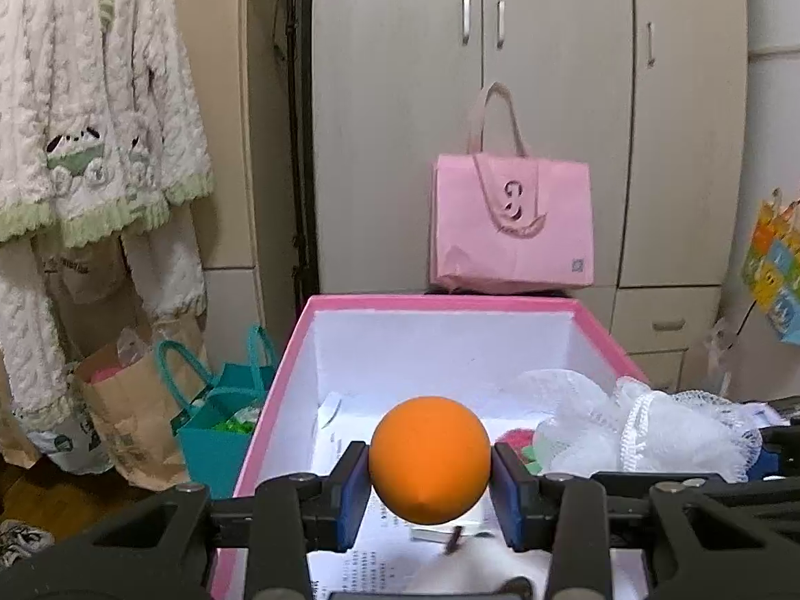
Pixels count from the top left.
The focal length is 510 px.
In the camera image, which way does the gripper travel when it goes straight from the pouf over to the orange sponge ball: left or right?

left

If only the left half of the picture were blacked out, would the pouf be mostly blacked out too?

no

